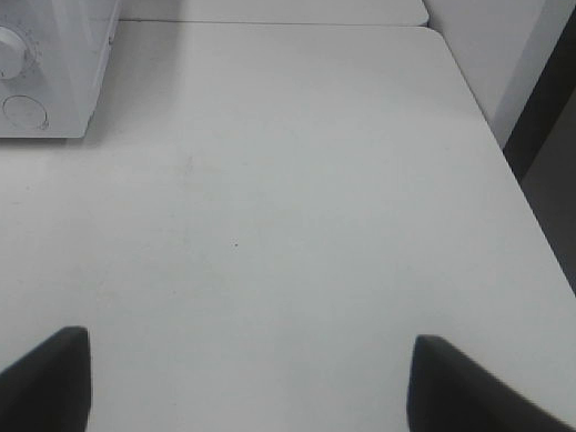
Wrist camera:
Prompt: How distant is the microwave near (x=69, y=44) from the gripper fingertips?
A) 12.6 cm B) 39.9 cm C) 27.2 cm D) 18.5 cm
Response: B

